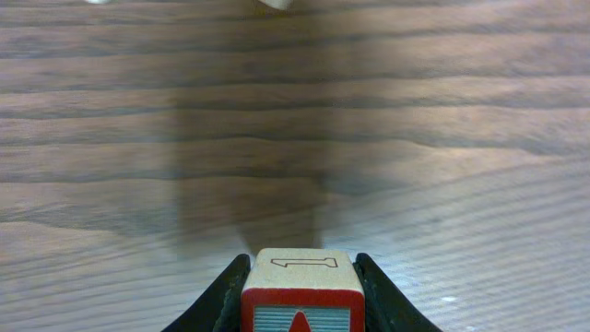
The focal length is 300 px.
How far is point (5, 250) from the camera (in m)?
0.113
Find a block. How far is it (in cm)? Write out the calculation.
Pixel: (301, 293)
Endpoints: (243, 290), (362, 290)
Apparent size = 362 − 243 = 119 px
Real size ≈ 2.8 cm
Depth = focal length × real size ÷ apparent size = 300 × 2.8 ÷ 119 = 7.1 cm
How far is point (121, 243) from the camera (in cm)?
11.6
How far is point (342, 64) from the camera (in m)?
0.120
